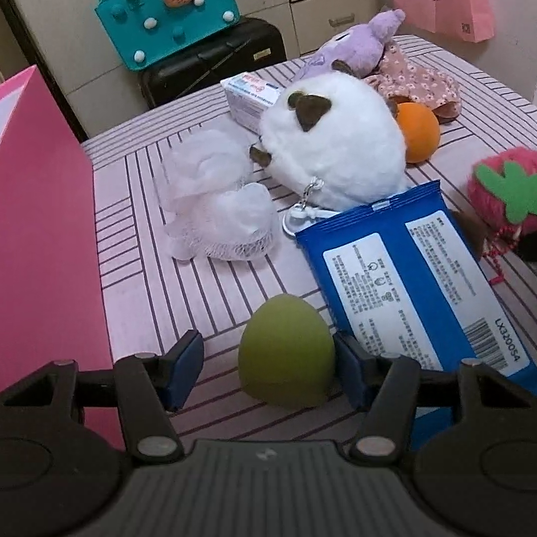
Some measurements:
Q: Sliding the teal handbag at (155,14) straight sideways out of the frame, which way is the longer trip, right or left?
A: Right
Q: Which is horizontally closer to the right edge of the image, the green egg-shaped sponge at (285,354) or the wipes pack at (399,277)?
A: The wipes pack
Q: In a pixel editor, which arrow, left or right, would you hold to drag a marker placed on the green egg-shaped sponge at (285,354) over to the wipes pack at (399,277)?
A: Right
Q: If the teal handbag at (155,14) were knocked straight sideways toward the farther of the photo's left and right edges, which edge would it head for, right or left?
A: Right
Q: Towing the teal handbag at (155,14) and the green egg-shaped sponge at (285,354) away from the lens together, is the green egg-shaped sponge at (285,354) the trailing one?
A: Yes
